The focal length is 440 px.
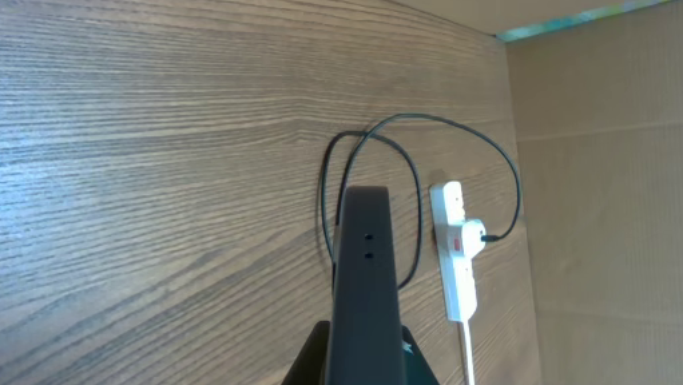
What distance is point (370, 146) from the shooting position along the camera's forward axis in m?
0.523

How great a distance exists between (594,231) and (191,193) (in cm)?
80.1

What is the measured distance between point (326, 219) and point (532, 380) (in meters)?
0.732

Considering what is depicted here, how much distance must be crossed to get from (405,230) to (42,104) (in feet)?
1.349

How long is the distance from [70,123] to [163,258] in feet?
0.358

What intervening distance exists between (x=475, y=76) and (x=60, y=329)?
708 mm

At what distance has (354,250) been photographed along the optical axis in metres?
0.097

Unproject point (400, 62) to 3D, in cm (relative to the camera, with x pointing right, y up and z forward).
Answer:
(8.0, 17.7, 58.4)

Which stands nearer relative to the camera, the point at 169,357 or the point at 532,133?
the point at 169,357

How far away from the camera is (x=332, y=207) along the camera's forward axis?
0.464 metres

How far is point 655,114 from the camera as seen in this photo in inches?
29.35

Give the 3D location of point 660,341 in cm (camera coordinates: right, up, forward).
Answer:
(61.6, -28.8, 79.3)

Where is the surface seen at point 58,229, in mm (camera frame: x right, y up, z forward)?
(-173, -23, 276)

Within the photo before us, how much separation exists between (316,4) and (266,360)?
35.8 cm

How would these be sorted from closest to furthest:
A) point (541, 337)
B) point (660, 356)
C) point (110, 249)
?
point (110, 249) → point (660, 356) → point (541, 337)

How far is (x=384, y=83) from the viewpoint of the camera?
1.806 ft

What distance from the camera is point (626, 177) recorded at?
0.790 m

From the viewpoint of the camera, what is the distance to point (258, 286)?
386 millimetres

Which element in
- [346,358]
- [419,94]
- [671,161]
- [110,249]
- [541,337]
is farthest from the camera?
[541,337]

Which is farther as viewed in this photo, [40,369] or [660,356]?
[660,356]

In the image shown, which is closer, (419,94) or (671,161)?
(419,94)

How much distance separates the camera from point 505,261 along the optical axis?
828 millimetres

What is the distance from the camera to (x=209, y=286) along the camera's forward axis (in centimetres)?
35.0
